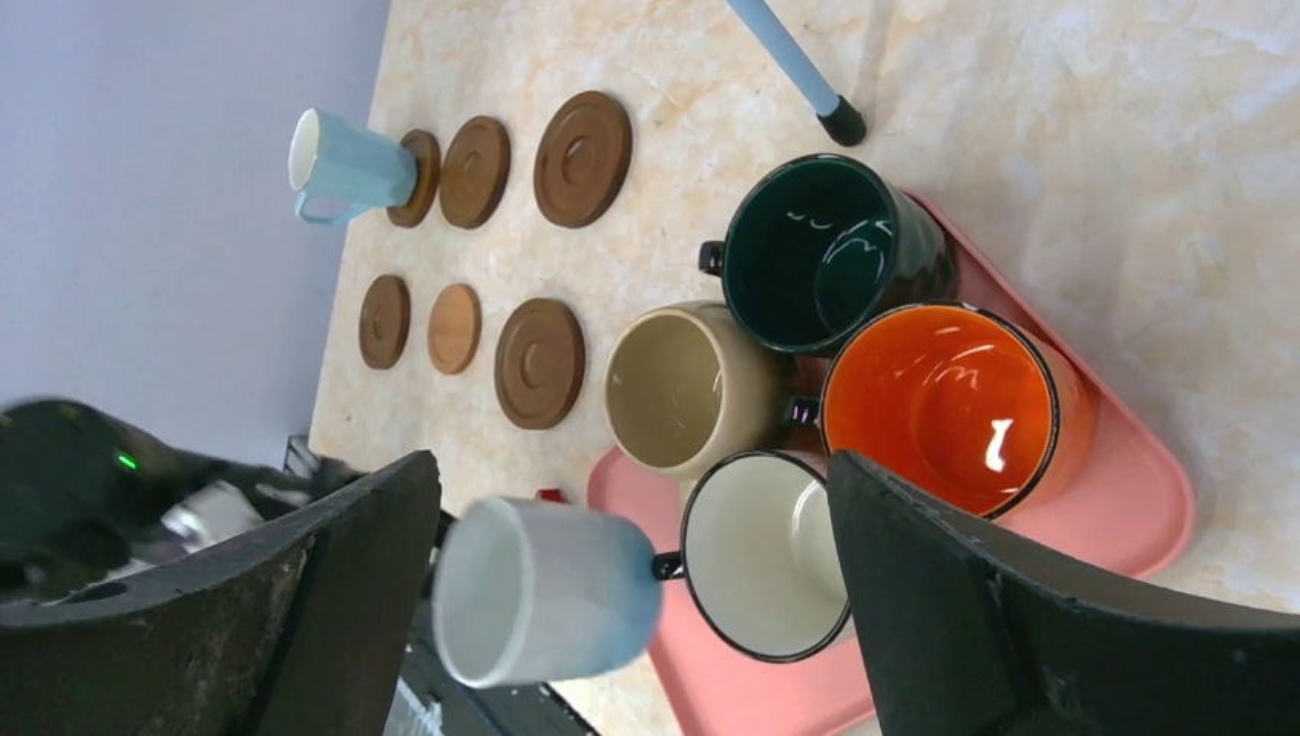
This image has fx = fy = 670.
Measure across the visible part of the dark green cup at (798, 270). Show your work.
Physical size ≈ 9.3 cm
Edge pixels: (730, 310), (915, 203)
Size in pixels = √((915 − 730)² + (310 − 203)²) = 214 px
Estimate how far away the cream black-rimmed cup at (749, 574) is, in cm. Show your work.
Physical size ≈ 8.7 cm
Edge pixels: (730, 457), (763, 661)
Size in pixels = √((763 − 730)² + (661 − 457)²) = 207 px
Distance = focal length × physical size ÷ size in pixels = 670 × 8.7 ÷ 207 = 28.2 cm
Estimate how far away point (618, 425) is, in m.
0.361
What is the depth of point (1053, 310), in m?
0.302
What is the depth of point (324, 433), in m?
0.870
